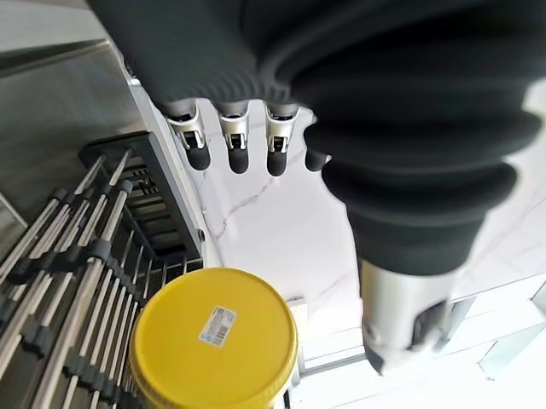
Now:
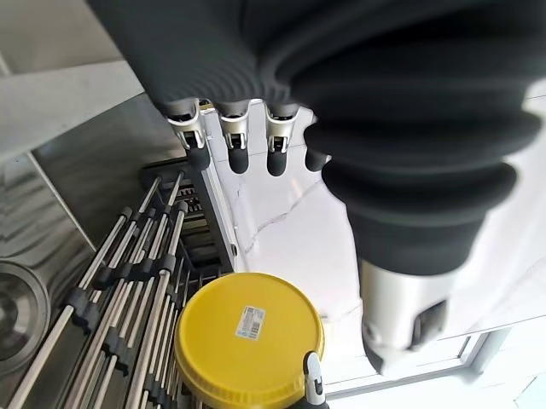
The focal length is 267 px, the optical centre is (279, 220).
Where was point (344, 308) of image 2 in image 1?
[320, 289]
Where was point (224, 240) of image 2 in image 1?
[188, 226]
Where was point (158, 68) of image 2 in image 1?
on the gripper
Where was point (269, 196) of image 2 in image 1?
[238, 177]
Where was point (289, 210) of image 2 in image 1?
[260, 192]
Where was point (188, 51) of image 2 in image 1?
on the gripper
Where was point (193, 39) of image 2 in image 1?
on the gripper
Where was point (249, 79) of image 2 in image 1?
on the gripper
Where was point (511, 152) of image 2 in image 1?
on the gripper
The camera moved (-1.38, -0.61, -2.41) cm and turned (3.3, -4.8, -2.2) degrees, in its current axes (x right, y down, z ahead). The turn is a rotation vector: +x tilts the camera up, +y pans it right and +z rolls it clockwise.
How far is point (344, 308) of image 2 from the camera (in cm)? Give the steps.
Same point in image 1: (320, 289)
Lens distortion: small
With the camera's turn undone = (320, 289) rotated by (-3.3, 4.8, 2.2) degrees = (341, 309)
Shift in x = 341 - 344 = -3 px, too small to triangulate
Estimated depth ≈ 87.9 cm
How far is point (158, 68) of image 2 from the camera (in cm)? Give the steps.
Same point in image 1: it moves with the camera, so can't triangulate
Estimated depth ≈ 6.9 cm
